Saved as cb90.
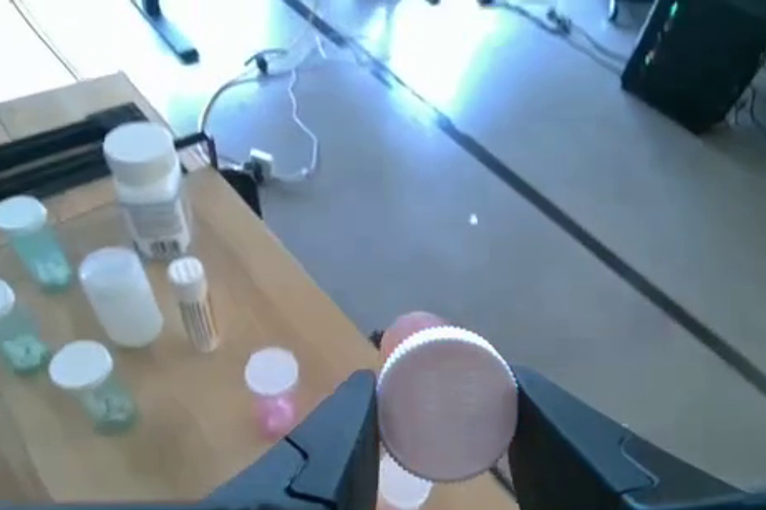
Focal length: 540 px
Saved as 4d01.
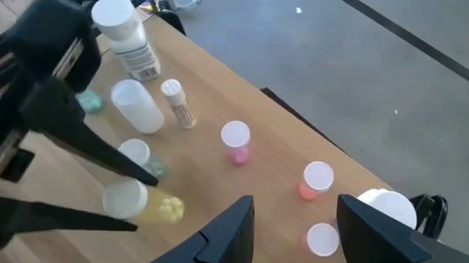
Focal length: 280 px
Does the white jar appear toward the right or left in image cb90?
left
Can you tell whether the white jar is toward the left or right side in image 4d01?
left
